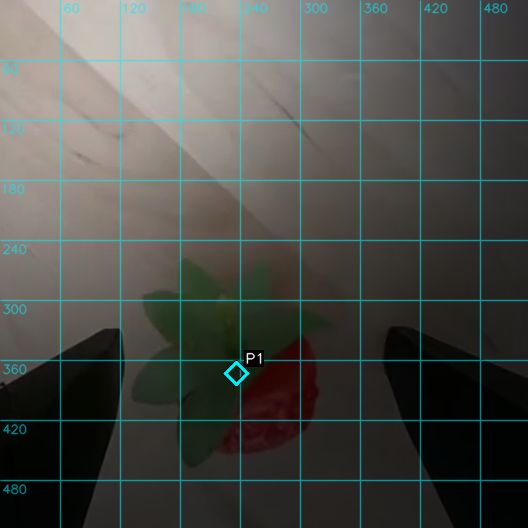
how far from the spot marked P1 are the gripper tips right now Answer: 21 mm
